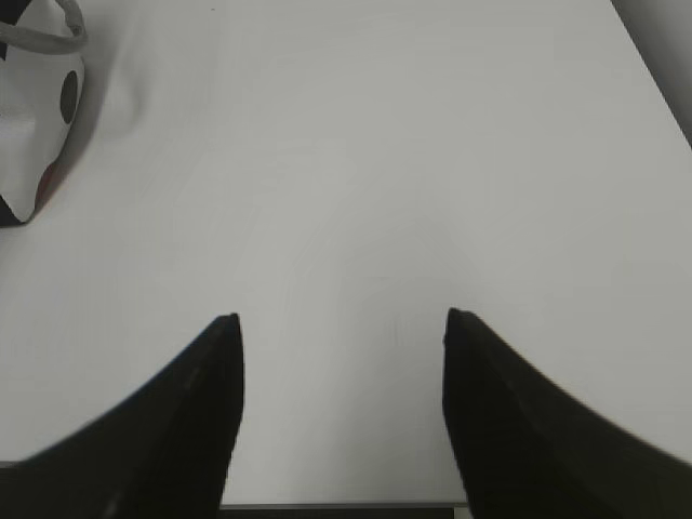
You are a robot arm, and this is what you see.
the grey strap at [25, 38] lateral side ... Left.
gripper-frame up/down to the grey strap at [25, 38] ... Up: 4.7 cm.
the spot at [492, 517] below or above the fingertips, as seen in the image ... Below.
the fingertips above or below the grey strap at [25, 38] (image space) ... Below.
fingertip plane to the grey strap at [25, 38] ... 30.3 cm.
